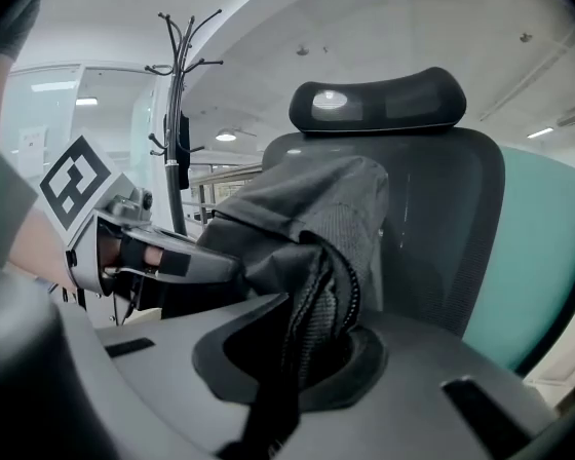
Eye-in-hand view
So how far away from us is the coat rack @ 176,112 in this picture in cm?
42.1
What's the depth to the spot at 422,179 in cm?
20.6
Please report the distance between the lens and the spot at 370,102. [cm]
24.3
